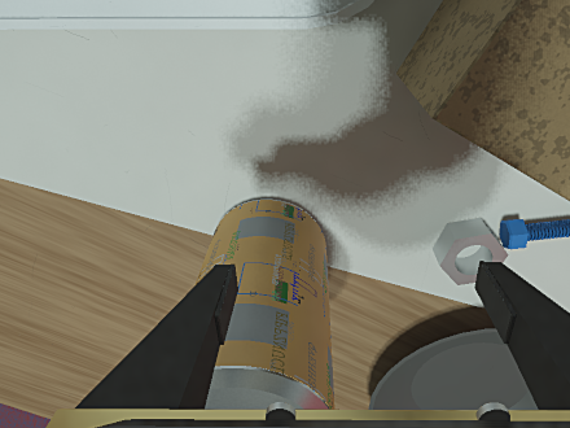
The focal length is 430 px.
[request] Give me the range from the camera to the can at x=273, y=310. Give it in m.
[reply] 0.157 m
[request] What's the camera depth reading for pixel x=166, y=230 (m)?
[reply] 0.252 m
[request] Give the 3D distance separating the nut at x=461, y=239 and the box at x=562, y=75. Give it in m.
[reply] 0.110 m
